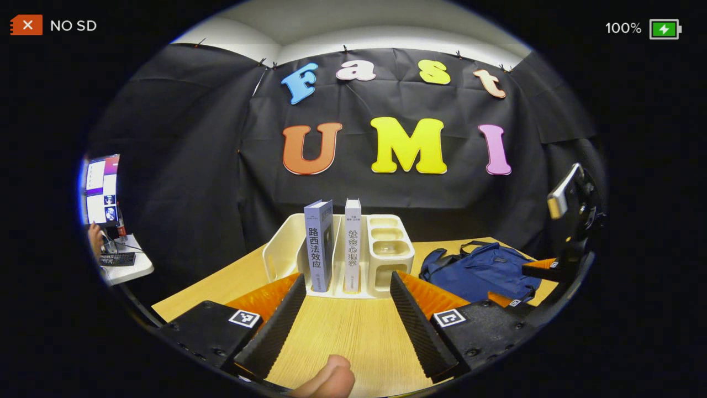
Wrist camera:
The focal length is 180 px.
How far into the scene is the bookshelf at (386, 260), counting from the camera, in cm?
33.0 cm

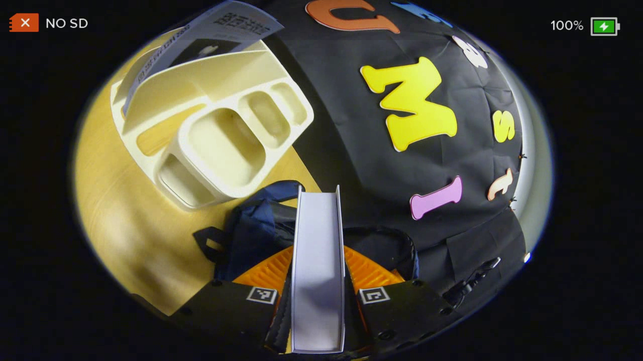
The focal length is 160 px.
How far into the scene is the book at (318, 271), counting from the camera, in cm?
9.9 cm

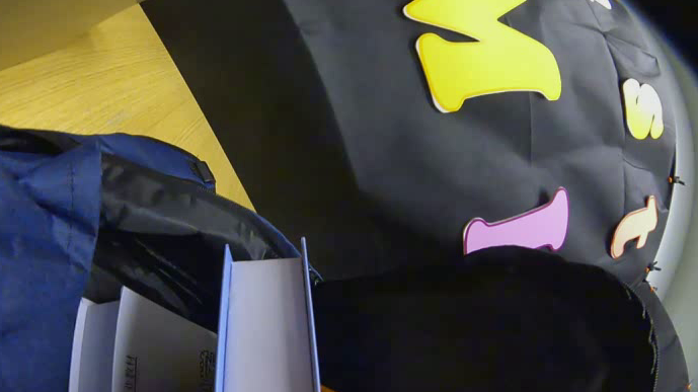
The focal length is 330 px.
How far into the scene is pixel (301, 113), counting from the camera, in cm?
43.6 cm

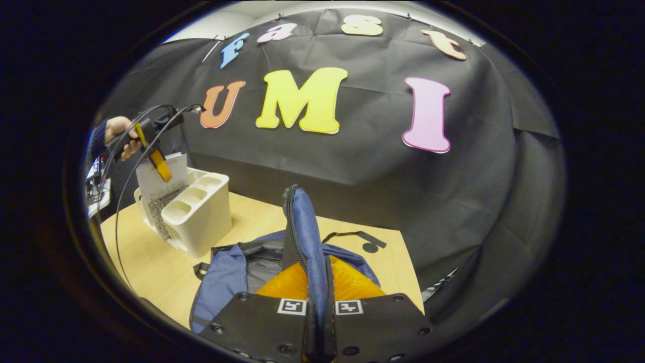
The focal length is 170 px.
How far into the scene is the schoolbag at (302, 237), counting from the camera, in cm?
13.0 cm

